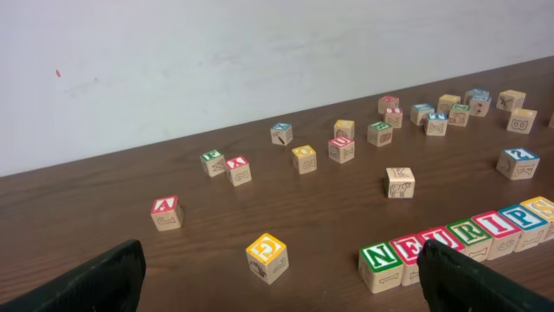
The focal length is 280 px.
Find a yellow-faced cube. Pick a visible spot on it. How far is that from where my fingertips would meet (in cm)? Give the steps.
Where the fingertips would meet: at (276, 256), depth ≈ 9.5 cm
Yellow-faced cube: at (305, 159), depth ≈ 42.2 cm
Ahead = object depth - fingertip depth = 42.2 - 9.5 = 32.7 cm
Right of the fingertips ≈ 3.9 cm
Down from the fingertips ≈ -2.9 cm
Total distance = √(ahead² + right² + down²) = √(32.7² + 3.9² + (-2.9)²) = 33.1 cm
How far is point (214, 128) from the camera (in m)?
0.620
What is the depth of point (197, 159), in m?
0.510
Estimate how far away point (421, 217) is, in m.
0.327
